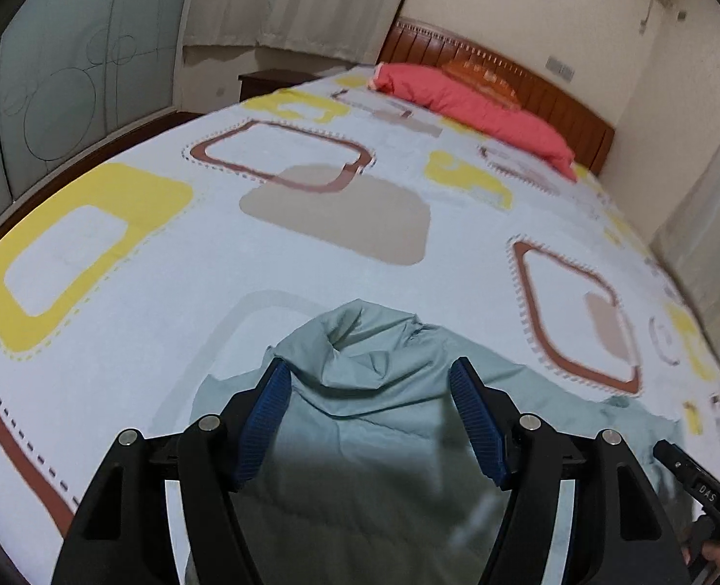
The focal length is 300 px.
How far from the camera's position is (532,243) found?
0.389m

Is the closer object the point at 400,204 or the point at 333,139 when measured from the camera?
the point at 400,204

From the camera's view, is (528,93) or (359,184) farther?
(528,93)

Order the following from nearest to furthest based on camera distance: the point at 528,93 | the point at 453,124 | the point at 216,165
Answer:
the point at 216,165
the point at 453,124
the point at 528,93

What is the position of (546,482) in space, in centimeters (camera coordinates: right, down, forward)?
(4.0, 4.2, 4.6)

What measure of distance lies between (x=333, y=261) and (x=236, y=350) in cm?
11.3

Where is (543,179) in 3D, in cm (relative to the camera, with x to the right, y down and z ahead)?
(52.3, -32.4, 70.2)

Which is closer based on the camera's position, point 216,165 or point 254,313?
point 254,313

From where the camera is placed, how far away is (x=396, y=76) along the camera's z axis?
0.915 metres

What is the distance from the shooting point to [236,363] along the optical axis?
0.545ft

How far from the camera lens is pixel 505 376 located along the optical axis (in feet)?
0.486

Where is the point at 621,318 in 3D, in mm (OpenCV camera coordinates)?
(413, 43, 340)

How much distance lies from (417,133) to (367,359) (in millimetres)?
630

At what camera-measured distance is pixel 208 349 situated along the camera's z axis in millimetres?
166

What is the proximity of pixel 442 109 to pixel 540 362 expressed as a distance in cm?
98.6

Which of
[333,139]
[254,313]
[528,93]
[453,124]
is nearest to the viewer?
[254,313]

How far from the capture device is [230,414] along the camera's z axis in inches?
2.99

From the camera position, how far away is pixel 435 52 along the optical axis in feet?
3.625

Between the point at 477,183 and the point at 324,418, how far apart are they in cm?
49.7

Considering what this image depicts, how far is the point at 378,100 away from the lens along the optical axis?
800 mm

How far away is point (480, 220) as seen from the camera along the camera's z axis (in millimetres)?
384

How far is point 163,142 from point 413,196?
0.372 m

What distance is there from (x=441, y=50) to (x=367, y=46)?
369 millimetres
